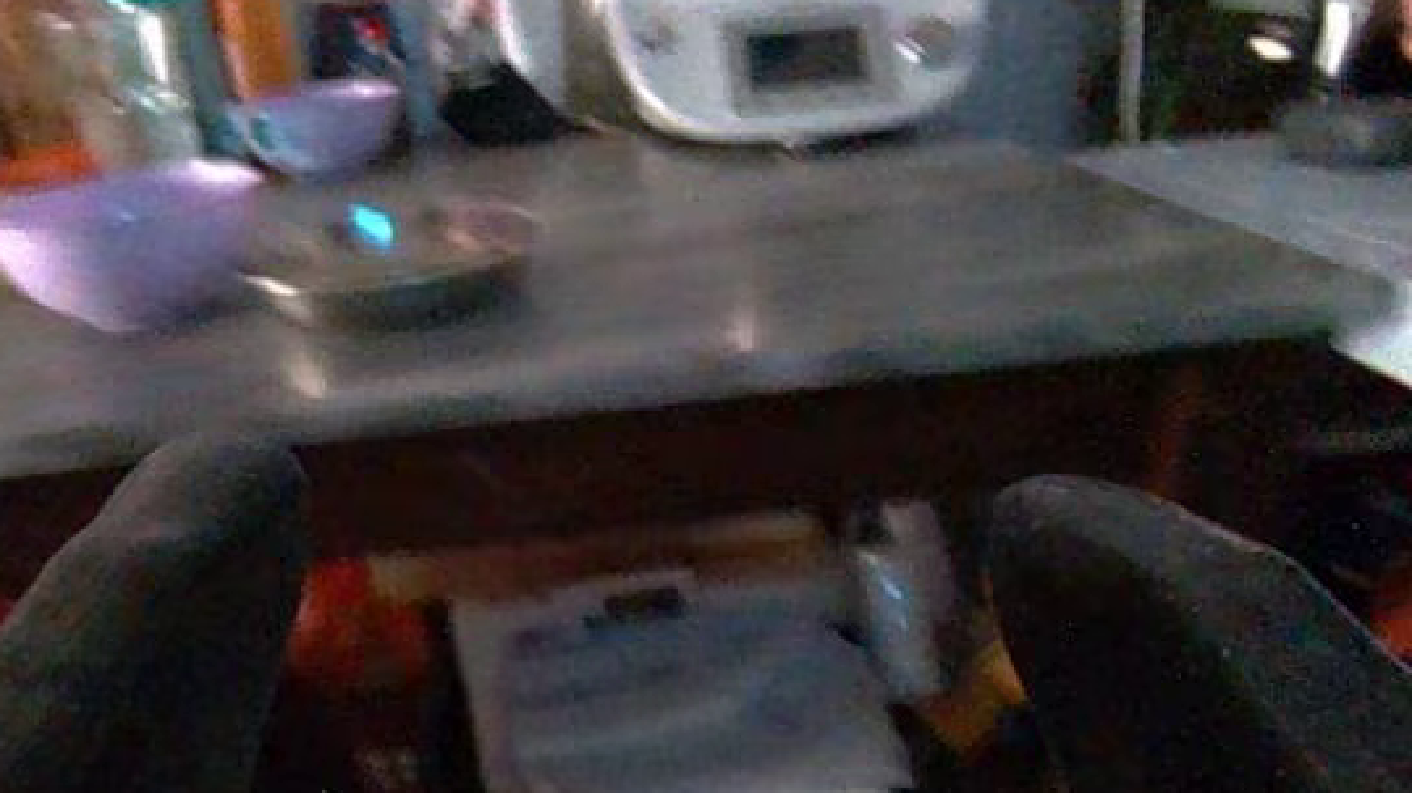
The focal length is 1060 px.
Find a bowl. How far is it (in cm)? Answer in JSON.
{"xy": [326, 129], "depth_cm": 83.9}
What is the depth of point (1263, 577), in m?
0.074
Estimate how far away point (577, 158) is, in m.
0.831
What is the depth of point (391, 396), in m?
0.423
